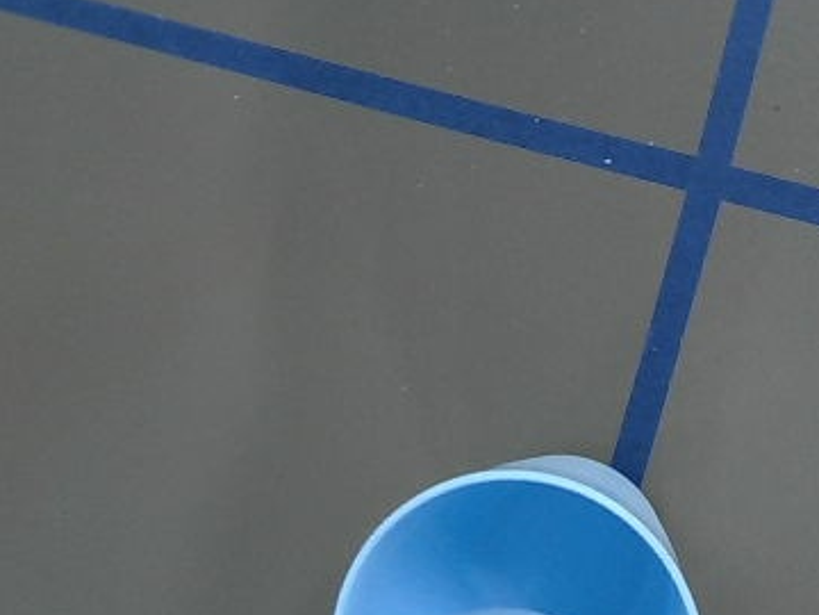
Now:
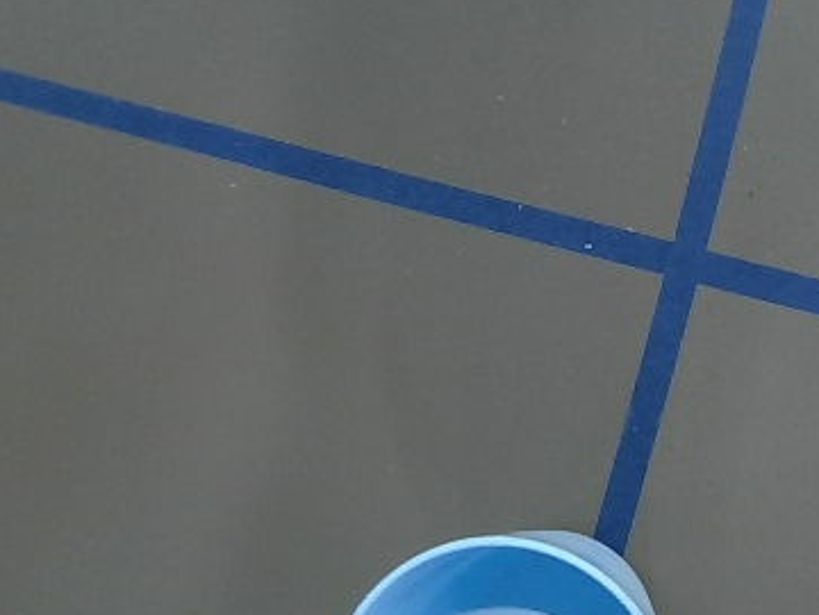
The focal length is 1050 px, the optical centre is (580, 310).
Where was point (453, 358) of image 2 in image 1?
[466, 277]
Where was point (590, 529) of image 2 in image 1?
[608, 453]
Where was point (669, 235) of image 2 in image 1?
[692, 150]
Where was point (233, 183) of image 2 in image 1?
[236, 94]
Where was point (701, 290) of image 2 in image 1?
[725, 206]
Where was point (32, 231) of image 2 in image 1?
[26, 144]
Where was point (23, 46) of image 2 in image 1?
out of view
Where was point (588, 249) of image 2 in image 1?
[607, 164]
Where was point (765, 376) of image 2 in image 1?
[790, 296]
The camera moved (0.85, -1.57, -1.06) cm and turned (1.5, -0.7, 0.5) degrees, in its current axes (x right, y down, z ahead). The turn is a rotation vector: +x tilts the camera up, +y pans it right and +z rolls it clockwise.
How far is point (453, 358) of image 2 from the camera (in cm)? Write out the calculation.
Match in image 1: (466, 277)
Lens distortion: small
With the camera's turn undone = (466, 277) rotated by (-1.5, 0.7, -0.5) degrees = (479, 305)
Parallax in y = 305 - 358 = -53 px
Pixels from centre = 305 - 310 = -5 px
Depth = (focal length × move down - pixels from centre × move ahead) / parallax = (1050 × (-1.57) - (-5) × (-1.06)) / (-53) = (-1648.5 - 5.3) / (-53) = -1653.8 / (-53) = 31.2 cm
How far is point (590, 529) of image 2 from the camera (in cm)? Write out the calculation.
Match in image 1: (608, 453)
Lens distortion: small
With the camera's turn undone = (608, 453) rotated by (-1.5, 0.7, -0.5) degrees = (622, 481)
Parallax in y = 481 - 529 = -48 px
Pixels from centre = 481 - 310 = 171 px
Depth = (focal length × move down - pixels from centre × move ahead) / parallax = (1050 × (-1.57) - 171 × (-1.06)) / (-48) = (-1648.5 - (-181.26)) / (-48) = -1467.24 / (-48) = 30.6 cm
